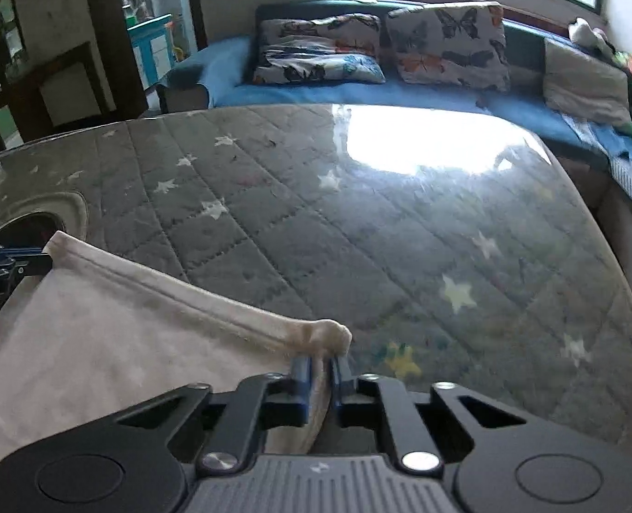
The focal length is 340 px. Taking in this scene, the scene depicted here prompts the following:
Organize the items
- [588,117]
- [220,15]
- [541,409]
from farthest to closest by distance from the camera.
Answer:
[220,15]
[588,117]
[541,409]

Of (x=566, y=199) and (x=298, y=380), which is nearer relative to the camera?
(x=298, y=380)

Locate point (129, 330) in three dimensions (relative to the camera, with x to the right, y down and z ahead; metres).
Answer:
(-0.119, 0.045, 0.190)

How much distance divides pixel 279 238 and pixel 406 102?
1.23 metres

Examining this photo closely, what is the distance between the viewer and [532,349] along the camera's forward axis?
0.17 metres

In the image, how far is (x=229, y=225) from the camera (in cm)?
25.3

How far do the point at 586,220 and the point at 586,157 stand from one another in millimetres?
1249

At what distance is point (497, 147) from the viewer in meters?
0.32

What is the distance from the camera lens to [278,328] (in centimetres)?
16.8

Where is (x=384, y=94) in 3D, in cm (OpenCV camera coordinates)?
(27.9, -68.0, 128.7)

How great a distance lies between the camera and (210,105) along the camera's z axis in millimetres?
1175

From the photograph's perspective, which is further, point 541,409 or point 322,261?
point 322,261

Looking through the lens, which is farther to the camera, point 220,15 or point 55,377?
point 220,15

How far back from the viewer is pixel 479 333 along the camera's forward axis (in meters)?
0.18

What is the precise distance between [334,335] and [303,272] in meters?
0.07

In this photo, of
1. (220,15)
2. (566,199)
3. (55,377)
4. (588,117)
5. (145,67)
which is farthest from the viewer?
(145,67)

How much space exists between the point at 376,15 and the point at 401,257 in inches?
68.46

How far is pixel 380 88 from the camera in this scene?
1.33 m

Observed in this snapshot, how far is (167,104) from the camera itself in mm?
1179

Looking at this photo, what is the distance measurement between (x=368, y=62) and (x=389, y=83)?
0.15 metres

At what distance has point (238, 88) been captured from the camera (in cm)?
138.3

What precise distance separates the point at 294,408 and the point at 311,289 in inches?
4.57

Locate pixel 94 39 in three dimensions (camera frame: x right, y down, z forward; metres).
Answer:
(-1.554, -1.567, 1.658)
